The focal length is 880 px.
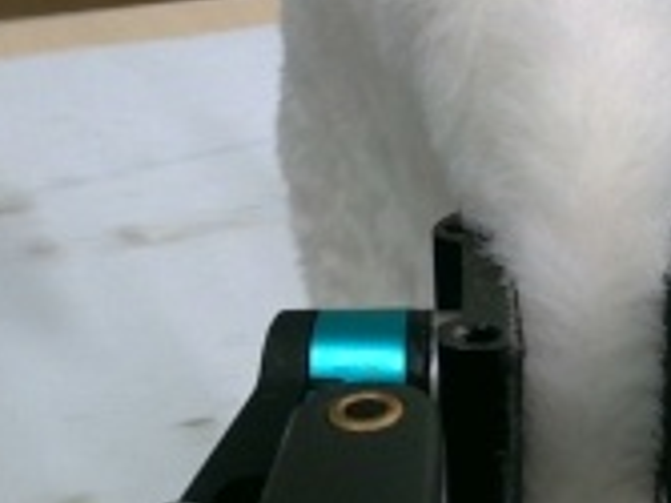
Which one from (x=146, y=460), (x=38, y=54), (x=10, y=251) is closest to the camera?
(x=146, y=460)

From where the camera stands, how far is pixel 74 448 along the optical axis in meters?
0.329

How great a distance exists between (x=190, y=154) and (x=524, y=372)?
407 mm

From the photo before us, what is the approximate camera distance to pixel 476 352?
0.083 m

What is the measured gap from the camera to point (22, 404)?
0.344 metres

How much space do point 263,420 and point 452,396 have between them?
0.018 meters

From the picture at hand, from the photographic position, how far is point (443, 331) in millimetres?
87

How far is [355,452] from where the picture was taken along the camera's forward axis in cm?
6.8

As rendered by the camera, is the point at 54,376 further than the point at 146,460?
Yes

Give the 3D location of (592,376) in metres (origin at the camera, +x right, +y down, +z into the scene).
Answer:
(0.030, 0.014, 0.097)

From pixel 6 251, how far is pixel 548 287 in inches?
14.11

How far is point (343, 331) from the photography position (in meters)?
0.092

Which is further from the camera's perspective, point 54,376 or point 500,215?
point 54,376

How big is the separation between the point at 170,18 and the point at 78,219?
235 millimetres

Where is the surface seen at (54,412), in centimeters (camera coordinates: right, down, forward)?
(-10.1, 6.0, 34.2)

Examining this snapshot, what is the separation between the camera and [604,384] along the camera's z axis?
0.097 meters

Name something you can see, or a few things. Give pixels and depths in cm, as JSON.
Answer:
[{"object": "toy", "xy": [508, 106], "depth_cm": 10.4}]

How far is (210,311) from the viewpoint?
391 mm
